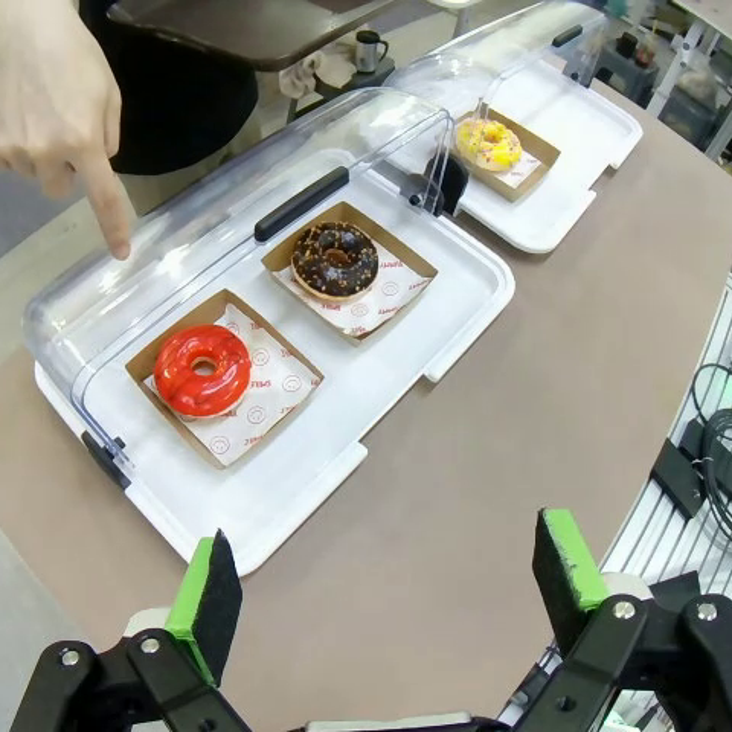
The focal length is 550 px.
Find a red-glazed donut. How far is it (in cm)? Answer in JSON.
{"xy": [191, 392], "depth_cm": 48.1}
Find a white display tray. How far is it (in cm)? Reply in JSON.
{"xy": [260, 499], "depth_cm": 48.0}
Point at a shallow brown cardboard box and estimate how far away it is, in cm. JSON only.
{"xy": [211, 308], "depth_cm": 54.0}
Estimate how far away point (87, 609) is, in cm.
42.5
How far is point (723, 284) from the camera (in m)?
0.675
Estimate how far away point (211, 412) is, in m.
0.484
